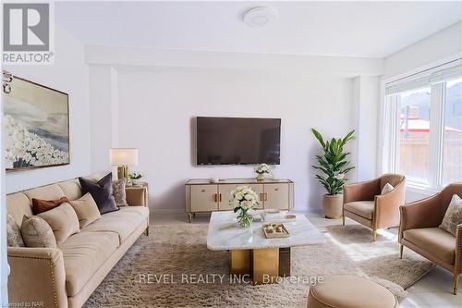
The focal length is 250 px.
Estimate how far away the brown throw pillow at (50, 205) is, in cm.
215.2
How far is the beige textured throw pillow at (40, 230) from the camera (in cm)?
171.5
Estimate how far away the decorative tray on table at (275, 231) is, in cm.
231.8
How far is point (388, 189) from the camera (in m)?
3.31
